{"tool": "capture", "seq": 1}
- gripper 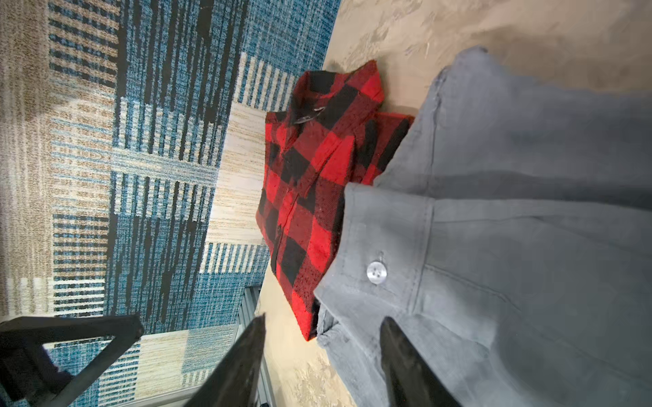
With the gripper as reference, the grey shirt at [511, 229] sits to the right.
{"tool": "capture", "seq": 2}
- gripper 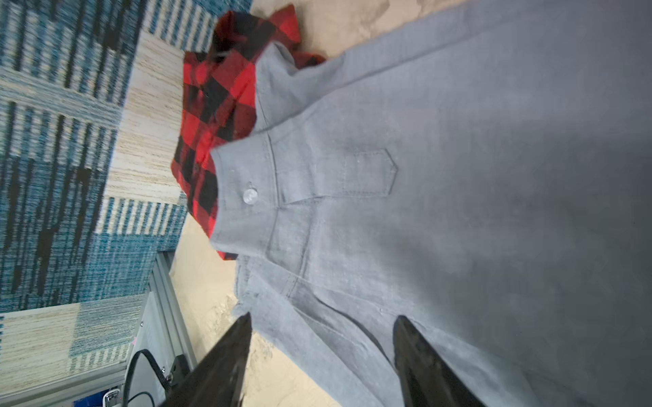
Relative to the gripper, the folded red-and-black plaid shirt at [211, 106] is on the left.
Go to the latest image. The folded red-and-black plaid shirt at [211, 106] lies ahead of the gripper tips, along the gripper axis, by 21.0 centimetres.
